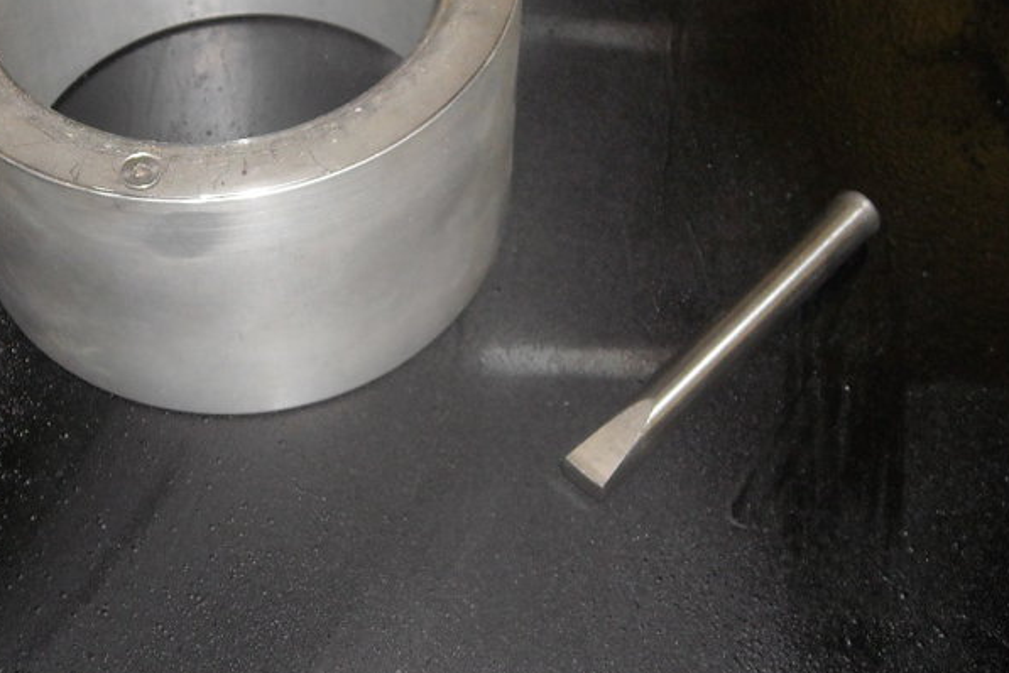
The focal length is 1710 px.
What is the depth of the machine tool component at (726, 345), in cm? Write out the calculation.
Opposite edges: (576, 481), (870, 201)
Real size ≈ 8.5 cm
Size in the image = √((870 − 576)² + (481 − 201)²) = 406 px
Depth = focal length × real size ÷ size in the image = 1710 × 8.5 ÷ 406 = 35.8 cm
